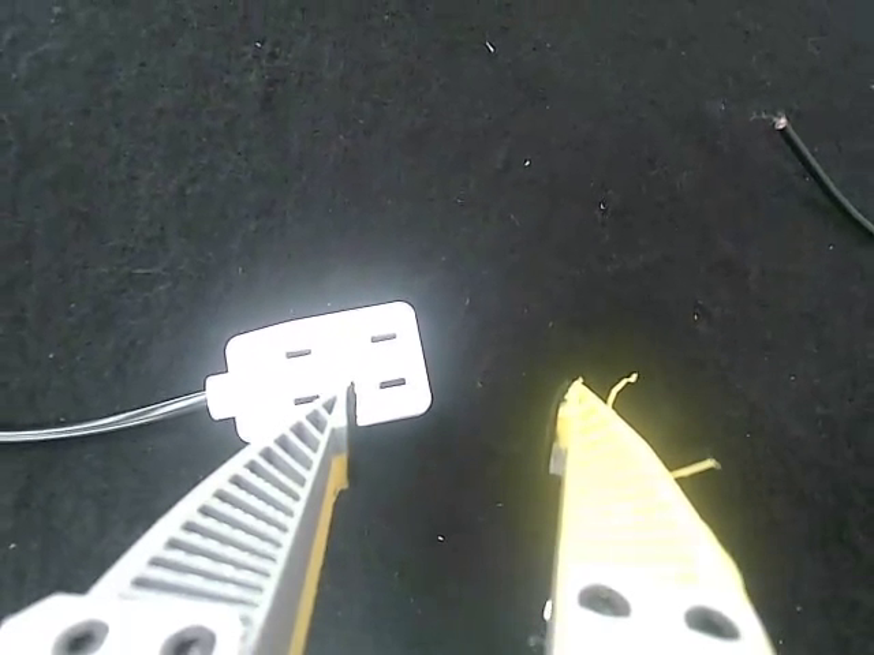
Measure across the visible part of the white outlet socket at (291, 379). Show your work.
Actual span: about 6.0 cm
Edges: (206, 394), (423, 356)
Span in the image = sqrt((423 - 206)^2 + (394 - 356)^2) = 220 px
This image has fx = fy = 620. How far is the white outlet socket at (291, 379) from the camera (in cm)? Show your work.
Distance = focal length * actual span / span in the image = 620 * 6.0 / 220 = 16.9 cm
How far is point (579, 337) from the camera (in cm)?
19.1
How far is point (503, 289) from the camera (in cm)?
19.2
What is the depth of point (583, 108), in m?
0.209
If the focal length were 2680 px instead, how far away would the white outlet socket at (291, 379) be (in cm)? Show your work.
Distance = focal length * actual span / span in the image = 2680 * 6.0 / 220 = 73.1 cm
